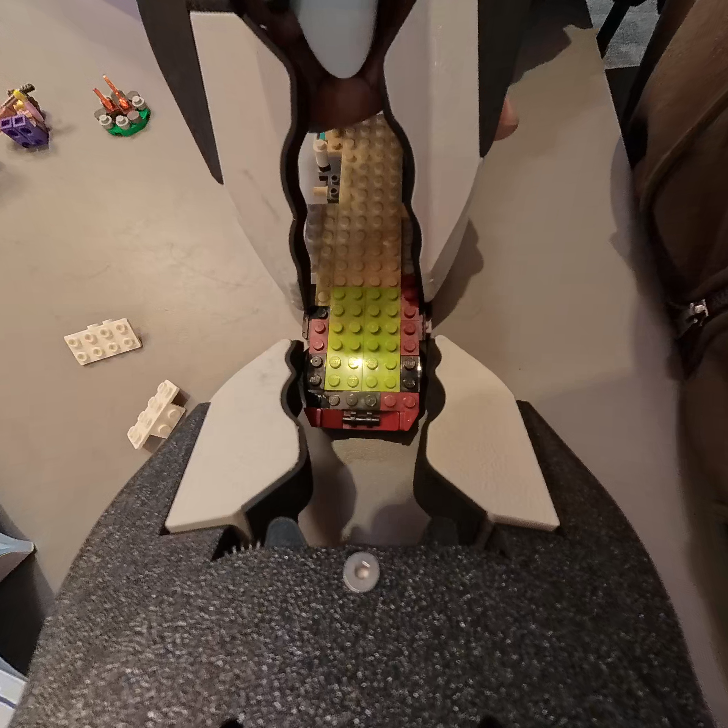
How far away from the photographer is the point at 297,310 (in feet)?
0.543

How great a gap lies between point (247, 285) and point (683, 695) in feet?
0.625

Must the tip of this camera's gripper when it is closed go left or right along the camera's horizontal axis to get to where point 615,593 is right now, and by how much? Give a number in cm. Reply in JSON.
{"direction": "right", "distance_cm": 4.2}

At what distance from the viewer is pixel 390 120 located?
98 millimetres

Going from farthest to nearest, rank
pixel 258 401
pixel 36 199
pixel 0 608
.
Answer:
1. pixel 36 199
2. pixel 0 608
3. pixel 258 401

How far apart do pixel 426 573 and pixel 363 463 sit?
0.316 feet

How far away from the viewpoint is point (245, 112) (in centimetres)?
9.4

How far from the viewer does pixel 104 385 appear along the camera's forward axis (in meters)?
0.159

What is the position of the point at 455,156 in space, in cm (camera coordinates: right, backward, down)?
(2.9, -9.8, -6.7)

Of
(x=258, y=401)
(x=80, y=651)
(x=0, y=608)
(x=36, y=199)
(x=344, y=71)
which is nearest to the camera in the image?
(x=80, y=651)

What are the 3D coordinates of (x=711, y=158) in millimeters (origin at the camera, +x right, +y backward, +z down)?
(138, -122, -82)

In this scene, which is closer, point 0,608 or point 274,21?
point 274,21

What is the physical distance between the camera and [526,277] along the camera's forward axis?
0.165m

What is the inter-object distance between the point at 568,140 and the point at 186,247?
9.42 inches

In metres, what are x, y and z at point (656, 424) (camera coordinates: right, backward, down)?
(0.137, -0.143, 0.028)

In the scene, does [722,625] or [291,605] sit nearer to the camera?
[291,605]

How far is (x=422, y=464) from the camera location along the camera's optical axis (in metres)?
0.073

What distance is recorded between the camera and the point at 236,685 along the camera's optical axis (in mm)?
39

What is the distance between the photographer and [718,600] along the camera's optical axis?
0.408 feet

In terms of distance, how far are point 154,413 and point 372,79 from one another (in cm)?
17.2

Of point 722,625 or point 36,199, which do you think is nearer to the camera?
point 722,625

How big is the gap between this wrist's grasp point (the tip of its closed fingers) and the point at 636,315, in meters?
0.143

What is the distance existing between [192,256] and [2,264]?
0.114 m

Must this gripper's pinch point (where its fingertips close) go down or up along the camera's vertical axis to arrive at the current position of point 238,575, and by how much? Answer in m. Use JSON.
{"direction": "down", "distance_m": 0.044}

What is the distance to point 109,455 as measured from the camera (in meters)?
0.149

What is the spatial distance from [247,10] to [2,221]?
212mm

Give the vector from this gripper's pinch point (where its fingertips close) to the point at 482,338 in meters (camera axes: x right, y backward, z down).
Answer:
(0.062, -0.014, -0.003)
